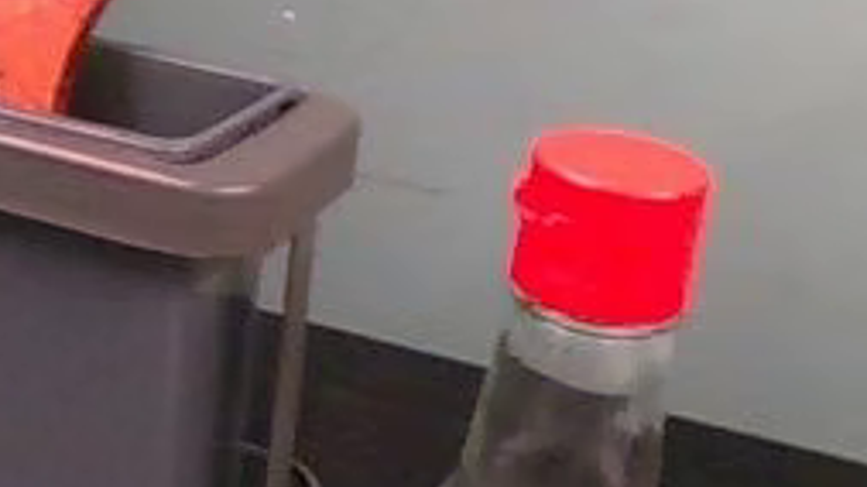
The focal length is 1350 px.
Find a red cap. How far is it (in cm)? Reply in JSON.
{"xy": [611, 204], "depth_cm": 19.5}
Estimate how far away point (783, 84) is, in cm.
74.2
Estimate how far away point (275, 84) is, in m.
0.246
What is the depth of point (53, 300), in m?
0.221
